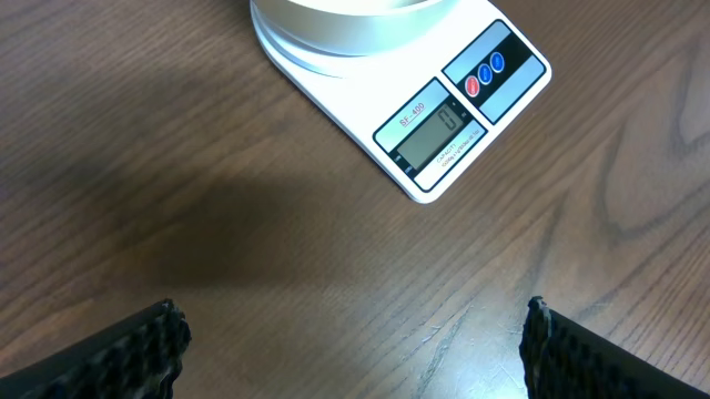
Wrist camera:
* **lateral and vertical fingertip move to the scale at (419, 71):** right: 0.04 meters / up: 0.04 meters
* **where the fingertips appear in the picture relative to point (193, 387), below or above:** above
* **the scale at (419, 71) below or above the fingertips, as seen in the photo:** above
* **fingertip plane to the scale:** 0.20 meters
